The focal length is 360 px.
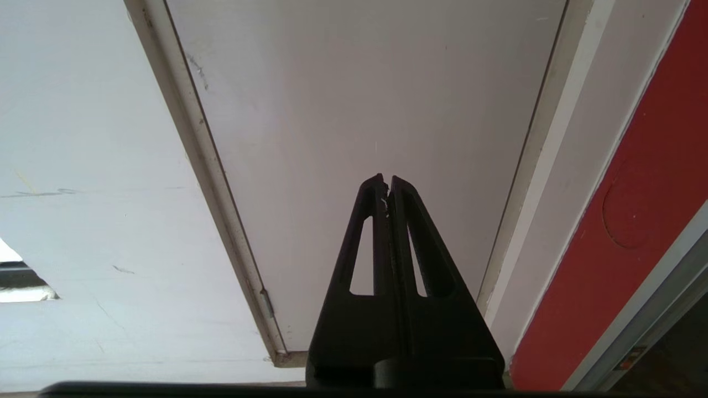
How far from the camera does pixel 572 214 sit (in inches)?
25.21

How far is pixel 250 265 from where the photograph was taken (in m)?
0.771

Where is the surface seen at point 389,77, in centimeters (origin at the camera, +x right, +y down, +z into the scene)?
(4.9, -17.7, 51.2)

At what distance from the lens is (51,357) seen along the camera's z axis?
973 mm

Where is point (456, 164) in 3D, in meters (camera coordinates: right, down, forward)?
(0.171, -0.064, 0.612)

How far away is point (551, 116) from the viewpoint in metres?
0.555

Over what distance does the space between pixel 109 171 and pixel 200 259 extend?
234 mm

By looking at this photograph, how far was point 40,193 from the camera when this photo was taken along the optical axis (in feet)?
1.973

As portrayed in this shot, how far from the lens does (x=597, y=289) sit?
610 millimetres

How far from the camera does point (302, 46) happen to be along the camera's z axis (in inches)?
18.95

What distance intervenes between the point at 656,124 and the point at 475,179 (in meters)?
0.255

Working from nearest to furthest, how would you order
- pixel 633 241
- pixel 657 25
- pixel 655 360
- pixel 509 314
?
pixel 657 25 → pixel 633 241 → pixel 655 360 → pixel 509 314

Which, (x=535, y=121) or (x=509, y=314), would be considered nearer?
(x=535, y=121)

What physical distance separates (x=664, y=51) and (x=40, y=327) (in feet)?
4.387

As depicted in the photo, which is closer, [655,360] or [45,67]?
[45,67]

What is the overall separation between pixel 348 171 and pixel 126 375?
3.231 ft

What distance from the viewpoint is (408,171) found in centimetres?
61.7

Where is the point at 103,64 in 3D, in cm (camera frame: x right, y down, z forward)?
(-32.7, -17.9, 46.4)

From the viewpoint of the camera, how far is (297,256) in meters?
0.756

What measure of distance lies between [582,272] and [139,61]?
77.8 cm

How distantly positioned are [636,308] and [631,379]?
10.73 inches

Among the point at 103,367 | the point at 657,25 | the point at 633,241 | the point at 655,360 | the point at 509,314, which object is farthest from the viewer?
the point at 103,367

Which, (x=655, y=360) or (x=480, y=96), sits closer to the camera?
(x=480, y=96)
